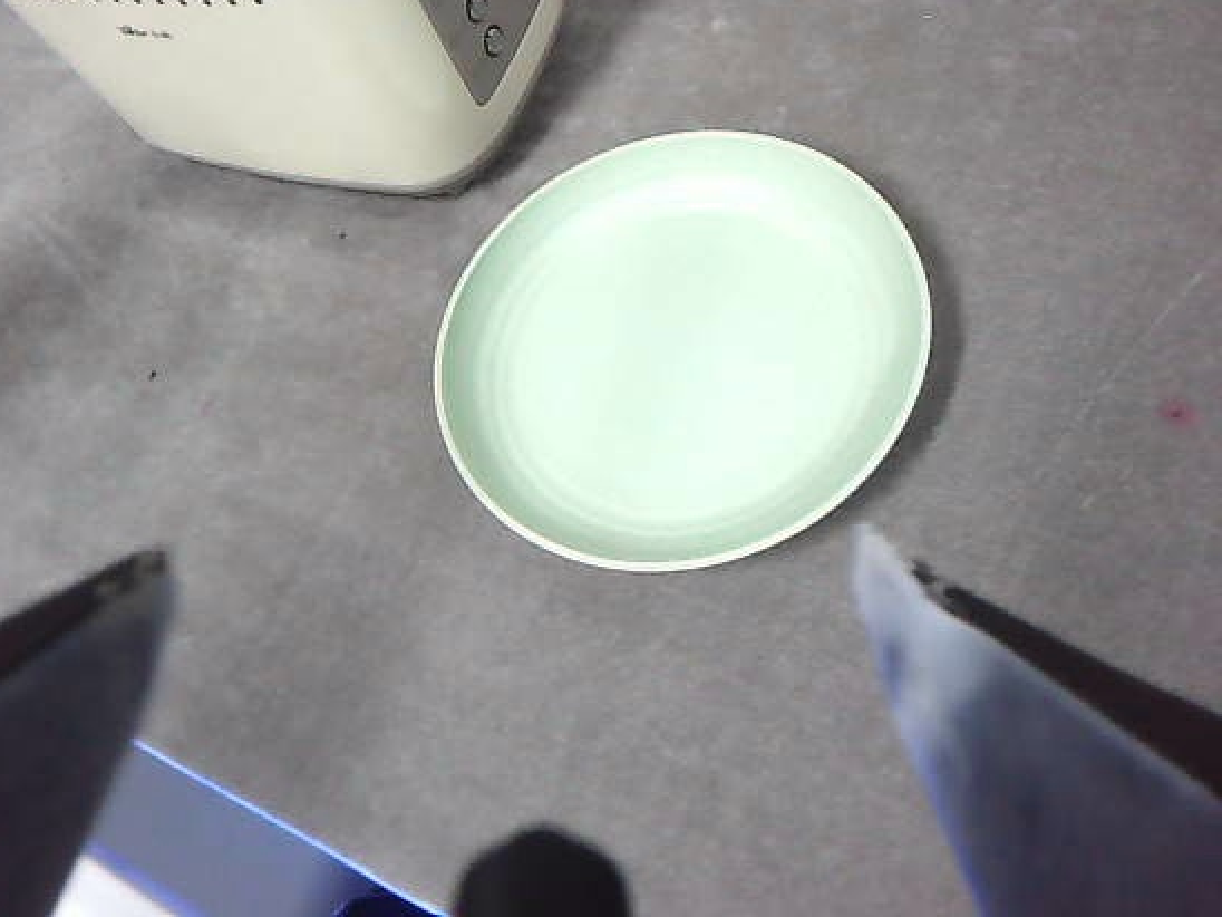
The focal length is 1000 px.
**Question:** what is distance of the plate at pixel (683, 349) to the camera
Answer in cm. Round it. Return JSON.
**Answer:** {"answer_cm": 41}

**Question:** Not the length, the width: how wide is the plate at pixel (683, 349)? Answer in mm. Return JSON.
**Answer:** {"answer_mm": 196}

